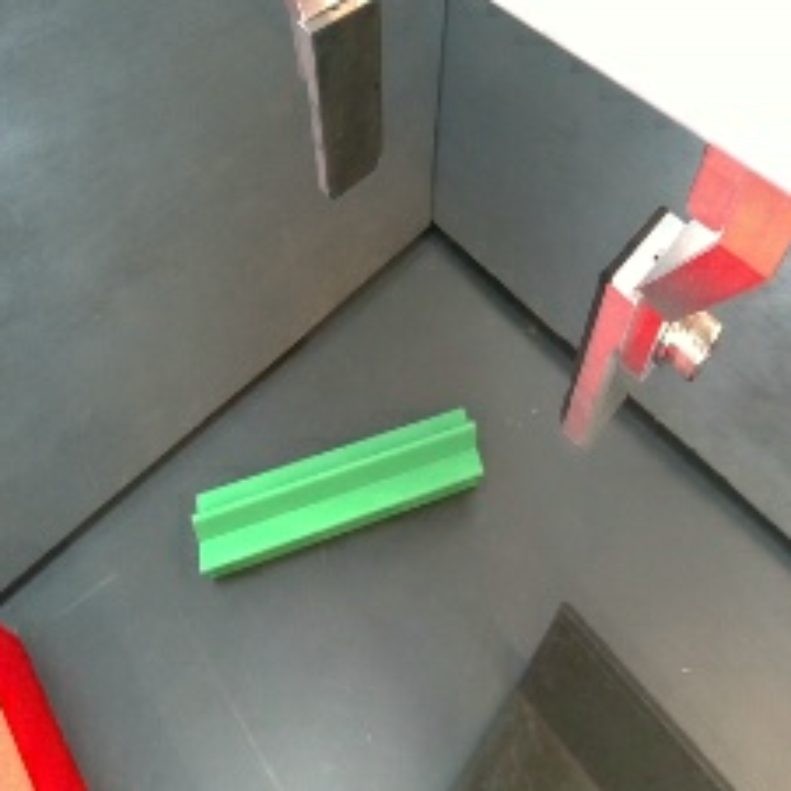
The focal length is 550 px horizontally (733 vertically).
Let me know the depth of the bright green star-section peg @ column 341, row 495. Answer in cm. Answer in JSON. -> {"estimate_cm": 28.9}
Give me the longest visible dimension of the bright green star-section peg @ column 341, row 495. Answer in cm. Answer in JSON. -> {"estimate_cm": 15.0}
